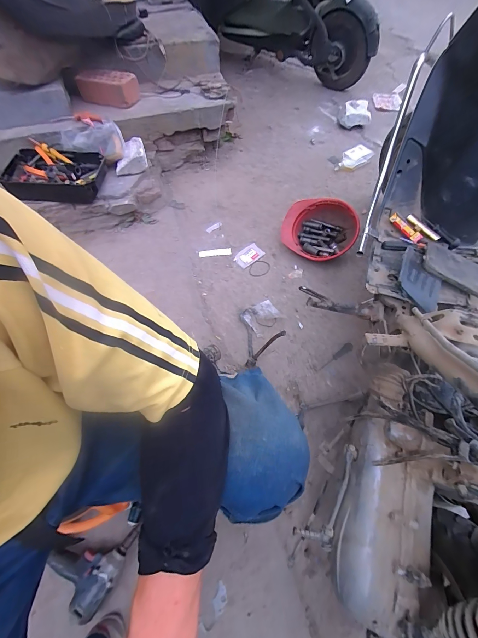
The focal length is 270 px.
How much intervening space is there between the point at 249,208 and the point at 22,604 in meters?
1.234

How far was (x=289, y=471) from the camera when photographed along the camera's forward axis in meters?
0.297

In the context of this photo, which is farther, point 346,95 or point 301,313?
point 346,95

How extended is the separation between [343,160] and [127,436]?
4.823ft

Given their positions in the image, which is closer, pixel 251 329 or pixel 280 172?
pixel 251 329

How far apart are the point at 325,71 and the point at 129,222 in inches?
60.56

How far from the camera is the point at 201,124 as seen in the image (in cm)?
116.8

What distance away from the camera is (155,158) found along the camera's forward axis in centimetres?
117.4

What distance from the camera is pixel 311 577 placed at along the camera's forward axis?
61.8 cm

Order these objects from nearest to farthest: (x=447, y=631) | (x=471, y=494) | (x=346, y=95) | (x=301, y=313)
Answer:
1. (x=447, y=631)
2. (x=471, y=494)
3. (x=301, y=313)
4. (x=346, y=95)

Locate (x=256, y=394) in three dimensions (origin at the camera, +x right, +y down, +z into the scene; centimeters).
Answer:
(2.4, 10.2, 36.0)

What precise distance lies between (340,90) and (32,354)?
2194 millimetres

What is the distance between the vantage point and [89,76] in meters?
0.994

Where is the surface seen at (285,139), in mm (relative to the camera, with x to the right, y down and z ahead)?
(256, -977, 1455)

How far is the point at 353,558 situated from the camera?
42.5 cm

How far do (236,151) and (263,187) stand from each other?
299 millimetres

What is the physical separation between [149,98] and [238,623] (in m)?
1.700

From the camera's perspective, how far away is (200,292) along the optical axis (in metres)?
0.981

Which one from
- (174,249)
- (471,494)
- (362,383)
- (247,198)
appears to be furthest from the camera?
(247,198)

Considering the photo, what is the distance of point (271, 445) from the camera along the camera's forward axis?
0.986 feet

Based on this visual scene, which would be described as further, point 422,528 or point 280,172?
point 280,172

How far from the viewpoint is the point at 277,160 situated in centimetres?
133.7

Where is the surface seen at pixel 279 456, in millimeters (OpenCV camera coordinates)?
(45, 152, 296)
